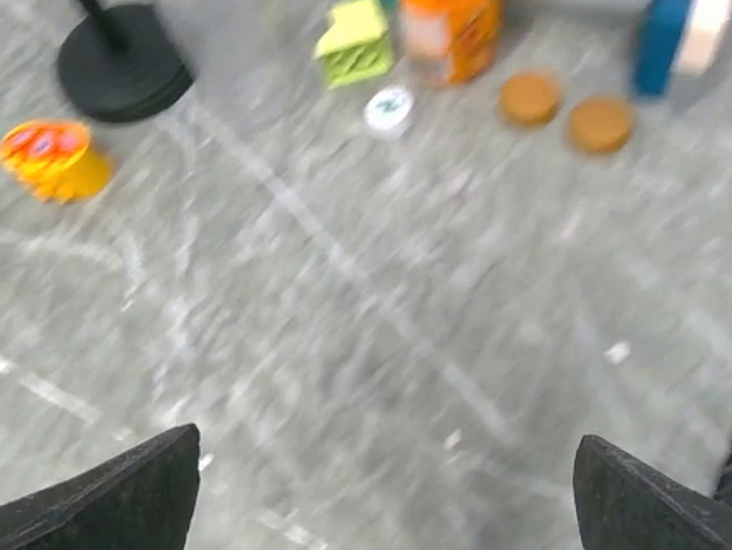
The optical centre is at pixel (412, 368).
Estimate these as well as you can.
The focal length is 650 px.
Q1. Estimate the position of the stubby orange bottle with respect to the gripper's fingertips: three numbers x, y, z in inches, camera axes x right, y down, z forward.
A1. 1.1, -9.3, 9.4

